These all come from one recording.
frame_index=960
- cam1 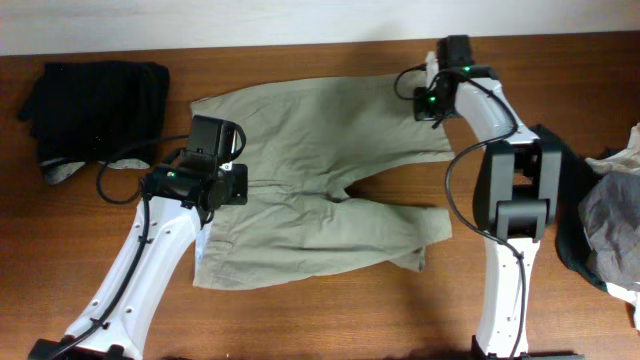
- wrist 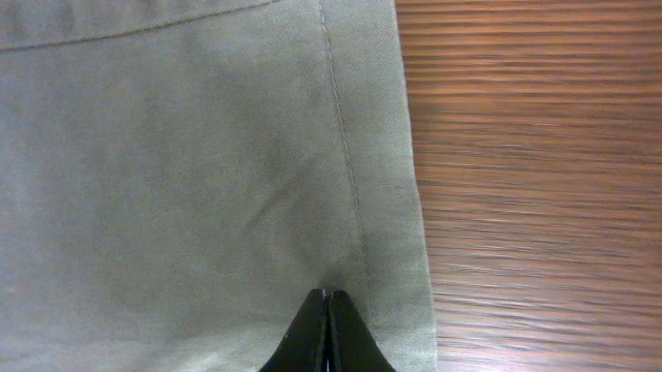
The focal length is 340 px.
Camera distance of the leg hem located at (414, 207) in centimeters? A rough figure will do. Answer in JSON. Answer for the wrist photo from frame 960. {"value_cm": 10}
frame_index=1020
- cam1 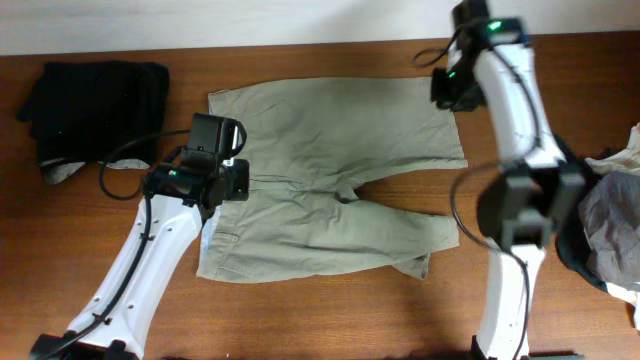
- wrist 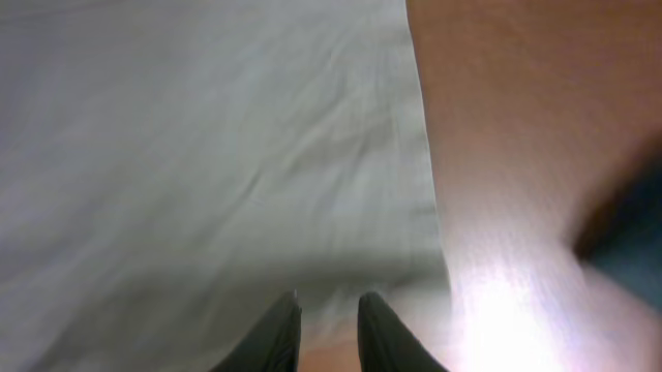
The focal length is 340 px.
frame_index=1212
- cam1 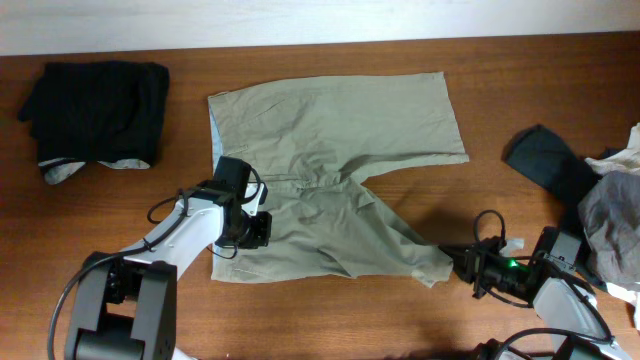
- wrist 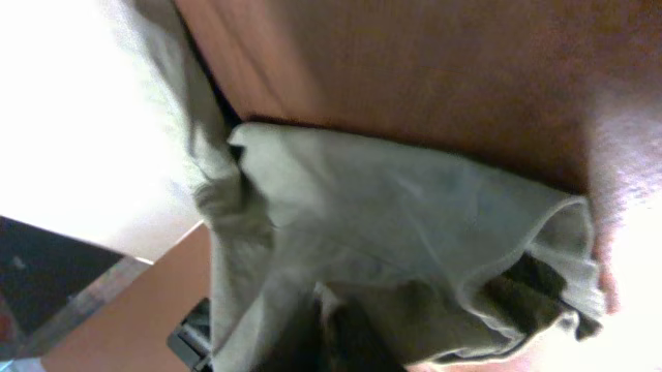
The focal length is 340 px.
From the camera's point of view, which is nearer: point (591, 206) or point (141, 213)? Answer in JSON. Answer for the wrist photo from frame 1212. {"value": "point (591, 206)"}
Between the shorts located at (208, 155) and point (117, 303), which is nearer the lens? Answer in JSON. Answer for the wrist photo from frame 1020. {"value": "shorts located at (208, 155)"}
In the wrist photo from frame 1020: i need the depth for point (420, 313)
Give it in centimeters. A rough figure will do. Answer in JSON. {"value_cm": 25}
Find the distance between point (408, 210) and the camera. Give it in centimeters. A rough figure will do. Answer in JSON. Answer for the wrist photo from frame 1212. {"value_cm": 15}
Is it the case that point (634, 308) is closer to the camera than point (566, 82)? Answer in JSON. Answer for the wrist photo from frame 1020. {"value": false}
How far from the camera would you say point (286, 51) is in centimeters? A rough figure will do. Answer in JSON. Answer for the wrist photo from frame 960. {"value_cm": 10}
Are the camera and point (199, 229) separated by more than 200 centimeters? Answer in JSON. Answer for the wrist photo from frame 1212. {"value": false}
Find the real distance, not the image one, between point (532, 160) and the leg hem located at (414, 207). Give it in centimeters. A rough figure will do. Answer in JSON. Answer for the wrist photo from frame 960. {"value_cm": 3}
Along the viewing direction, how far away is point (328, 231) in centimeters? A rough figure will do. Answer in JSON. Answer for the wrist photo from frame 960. {"value_cm": 10}
